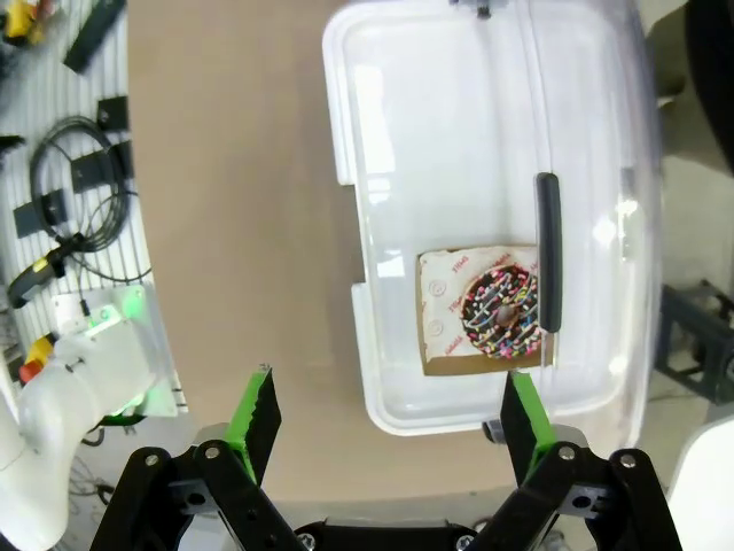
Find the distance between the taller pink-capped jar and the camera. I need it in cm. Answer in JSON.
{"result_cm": null}

What's the distance between the black handle at pixel [549, 246] and the spot at pixel [151, 172] in cm? Answer in JSON.
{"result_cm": 41.5}

Estimate how far from the lens the spot at pixel [374, 326] is. I need it in cm. Answer in JSON.
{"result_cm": 42.7}

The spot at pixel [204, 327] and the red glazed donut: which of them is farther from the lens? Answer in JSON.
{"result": null}

